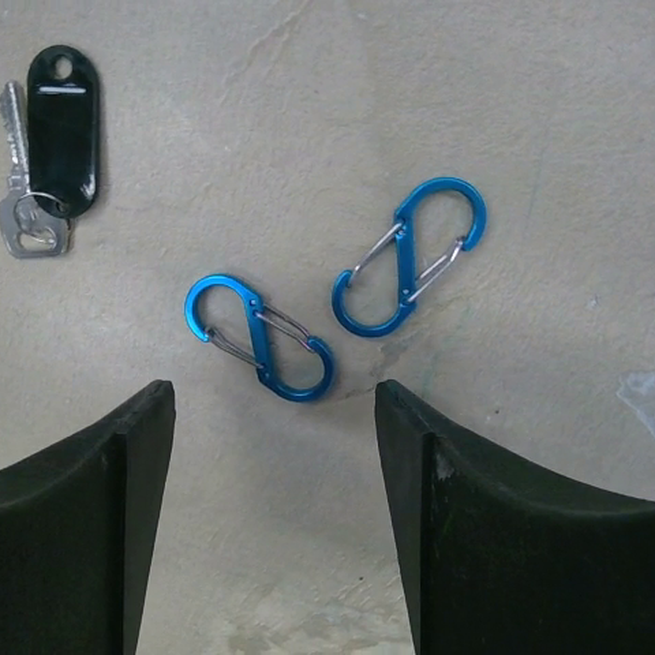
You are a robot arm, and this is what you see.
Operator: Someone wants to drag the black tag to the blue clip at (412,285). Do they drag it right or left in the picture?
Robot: Right.
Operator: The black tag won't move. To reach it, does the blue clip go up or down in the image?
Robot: Up.
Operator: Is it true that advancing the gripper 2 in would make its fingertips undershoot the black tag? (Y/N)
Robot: Y.
